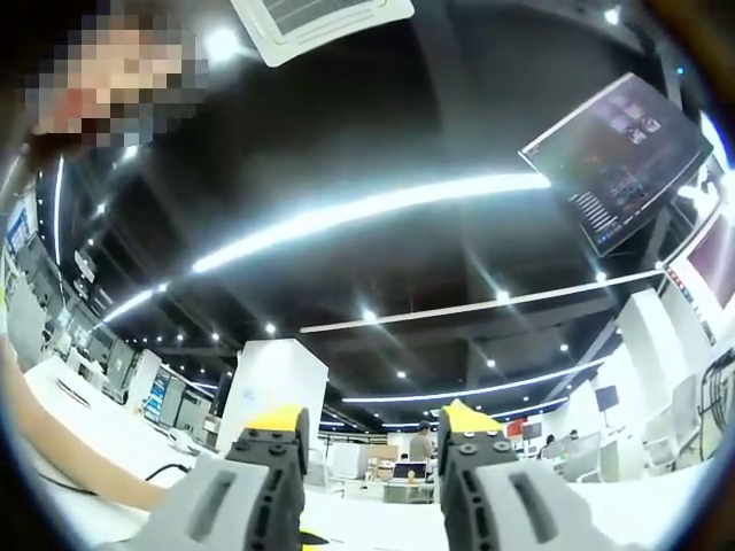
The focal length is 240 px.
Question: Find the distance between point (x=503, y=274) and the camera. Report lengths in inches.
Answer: 101.4 inches

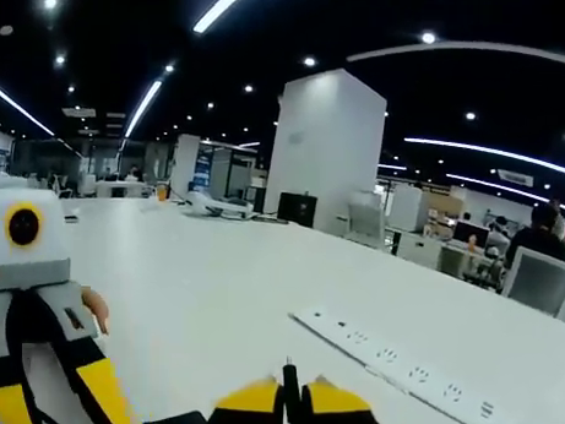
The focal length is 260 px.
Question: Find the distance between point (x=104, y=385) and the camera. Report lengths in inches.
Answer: 2.9 inches

